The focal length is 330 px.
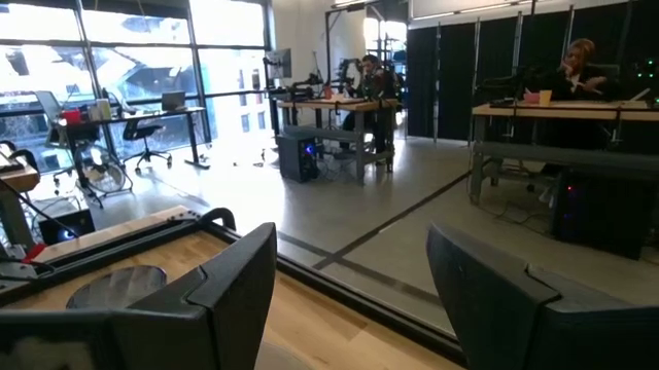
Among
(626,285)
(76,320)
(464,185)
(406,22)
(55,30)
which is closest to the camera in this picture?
(76,320)

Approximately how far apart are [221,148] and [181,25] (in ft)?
5.812

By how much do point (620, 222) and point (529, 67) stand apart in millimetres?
1434

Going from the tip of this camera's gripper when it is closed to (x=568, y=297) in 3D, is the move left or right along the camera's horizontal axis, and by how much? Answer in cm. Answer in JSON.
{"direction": "right", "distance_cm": 3.3}

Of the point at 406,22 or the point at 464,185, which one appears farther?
the point at 406,22

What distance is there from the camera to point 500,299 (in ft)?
0.226

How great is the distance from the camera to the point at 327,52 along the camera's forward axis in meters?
4.248

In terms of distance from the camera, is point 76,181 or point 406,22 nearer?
point 76,181

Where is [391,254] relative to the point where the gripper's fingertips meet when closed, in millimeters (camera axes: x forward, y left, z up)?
(2073, -406, -456)

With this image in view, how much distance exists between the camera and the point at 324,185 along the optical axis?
11.645 ft

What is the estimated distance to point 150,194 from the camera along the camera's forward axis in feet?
11.271

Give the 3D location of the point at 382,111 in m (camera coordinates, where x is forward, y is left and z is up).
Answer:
(3.662, -0.596, 0.769)

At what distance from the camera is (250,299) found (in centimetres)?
7.8

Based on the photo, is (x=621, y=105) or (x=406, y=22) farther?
(x=406, y=22)

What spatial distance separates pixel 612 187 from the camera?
200.4cm

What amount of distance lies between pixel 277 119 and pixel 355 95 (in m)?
1.539

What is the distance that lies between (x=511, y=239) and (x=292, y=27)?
3782mm

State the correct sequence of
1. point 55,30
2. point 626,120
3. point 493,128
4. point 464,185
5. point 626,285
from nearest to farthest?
point 626,285 → point 626,120 → point 493,128 → point 464,185 → point 55,30

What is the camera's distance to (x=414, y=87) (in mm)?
5211

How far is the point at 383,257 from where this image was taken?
215.9cm

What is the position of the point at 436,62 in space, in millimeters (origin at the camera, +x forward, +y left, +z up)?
(4915, -1595, 1766)

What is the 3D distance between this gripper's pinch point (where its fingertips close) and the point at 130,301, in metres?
0.364

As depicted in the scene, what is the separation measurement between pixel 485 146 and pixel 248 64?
3858 mm

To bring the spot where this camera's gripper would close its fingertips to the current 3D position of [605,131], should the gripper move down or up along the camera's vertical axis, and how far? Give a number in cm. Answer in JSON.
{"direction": "up", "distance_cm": 35.5}

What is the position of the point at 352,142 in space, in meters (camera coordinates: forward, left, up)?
(3.471, -0.255, 0.408)

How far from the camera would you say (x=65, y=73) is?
12.567 ft

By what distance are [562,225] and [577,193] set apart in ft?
0.779
